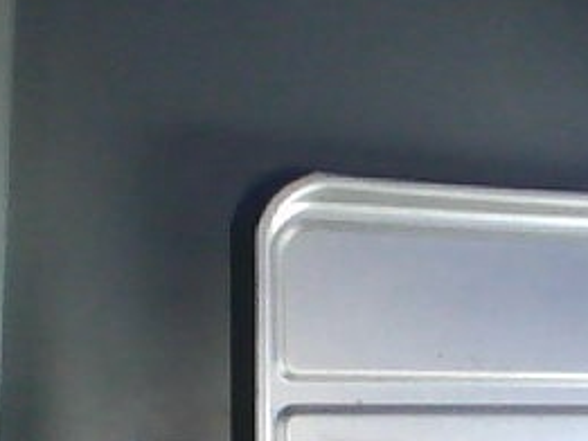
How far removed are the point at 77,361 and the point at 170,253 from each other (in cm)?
3.3

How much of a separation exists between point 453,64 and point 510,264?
0.177 feet

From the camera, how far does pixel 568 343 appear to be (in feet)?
0.92

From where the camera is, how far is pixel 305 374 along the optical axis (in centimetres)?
25.6

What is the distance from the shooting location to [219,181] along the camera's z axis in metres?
0.26

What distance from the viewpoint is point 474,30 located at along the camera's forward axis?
29.5 centimetres

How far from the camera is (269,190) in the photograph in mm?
257

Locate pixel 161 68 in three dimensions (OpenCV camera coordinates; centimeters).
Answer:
(-3.1, -3.6, 26.5)

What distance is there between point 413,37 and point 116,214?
3.62 inches

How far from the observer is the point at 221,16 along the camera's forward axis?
0.27 m

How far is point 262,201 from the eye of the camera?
257 millimetres

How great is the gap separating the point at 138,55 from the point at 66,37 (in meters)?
0.02

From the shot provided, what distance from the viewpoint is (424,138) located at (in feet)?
0.93

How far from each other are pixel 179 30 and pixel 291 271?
0.06 metres

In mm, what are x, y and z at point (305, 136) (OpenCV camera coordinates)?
(3, -21, 273)

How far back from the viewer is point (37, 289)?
239 mm

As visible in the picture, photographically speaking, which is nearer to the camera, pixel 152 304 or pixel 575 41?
pixel 152 304

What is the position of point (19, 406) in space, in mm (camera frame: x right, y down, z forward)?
(-58, 39, 229)
